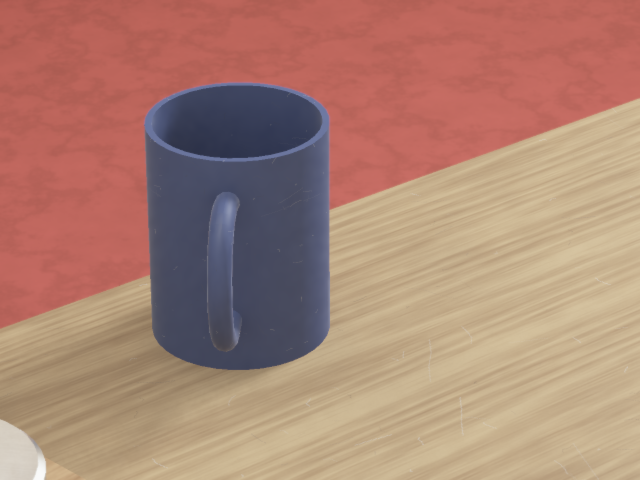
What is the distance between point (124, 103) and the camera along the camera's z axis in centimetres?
310.5

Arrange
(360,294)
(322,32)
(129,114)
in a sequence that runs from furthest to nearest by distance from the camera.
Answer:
(322,32)
(129,114)
(360,294)

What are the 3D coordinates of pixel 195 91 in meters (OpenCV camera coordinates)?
(-0.053, -0.063, 1.062)

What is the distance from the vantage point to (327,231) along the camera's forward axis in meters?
1.050

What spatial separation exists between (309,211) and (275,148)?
58 mm

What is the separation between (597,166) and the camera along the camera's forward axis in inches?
47.82

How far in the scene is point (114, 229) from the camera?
2.810 metres

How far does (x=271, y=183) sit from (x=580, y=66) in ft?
7.308

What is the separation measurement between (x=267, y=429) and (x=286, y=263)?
2.78 inches

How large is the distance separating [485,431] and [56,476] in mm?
172

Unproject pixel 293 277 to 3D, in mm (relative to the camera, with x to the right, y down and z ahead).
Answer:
(-11, 15, 1035)

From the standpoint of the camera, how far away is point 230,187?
1.007m

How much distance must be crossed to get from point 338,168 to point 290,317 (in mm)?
1905

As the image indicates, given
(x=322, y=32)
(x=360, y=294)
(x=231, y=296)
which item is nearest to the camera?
(x=231, y=296)

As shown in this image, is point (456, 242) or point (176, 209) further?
point (456, 242)

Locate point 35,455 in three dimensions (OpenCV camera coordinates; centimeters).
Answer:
(-8.4, 6.4, 74.1)

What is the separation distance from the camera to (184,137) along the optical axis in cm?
106.8

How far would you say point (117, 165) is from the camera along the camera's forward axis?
295.2cm

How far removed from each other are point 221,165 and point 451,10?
7.829ft

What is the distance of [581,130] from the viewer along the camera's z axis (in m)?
1.250

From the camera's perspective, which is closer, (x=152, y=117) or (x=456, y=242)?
(x=152, y=117)

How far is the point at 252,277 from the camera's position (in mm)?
1027
